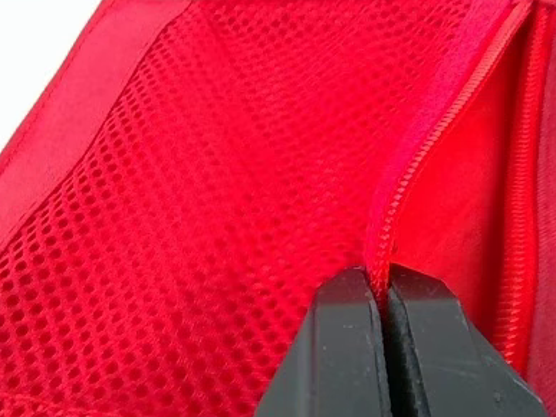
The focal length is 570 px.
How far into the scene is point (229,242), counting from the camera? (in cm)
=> Somewhere near 12.2 cm.
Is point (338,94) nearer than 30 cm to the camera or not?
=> Yes.
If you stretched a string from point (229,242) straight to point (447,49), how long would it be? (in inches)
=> My estimate is 2.8 in.
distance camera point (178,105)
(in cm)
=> The depth is 15.3 cm.
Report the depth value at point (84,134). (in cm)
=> Maybe 15.8 cm.
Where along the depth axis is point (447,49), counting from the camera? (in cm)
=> Roughly 13.7 cm from the viewpoint.
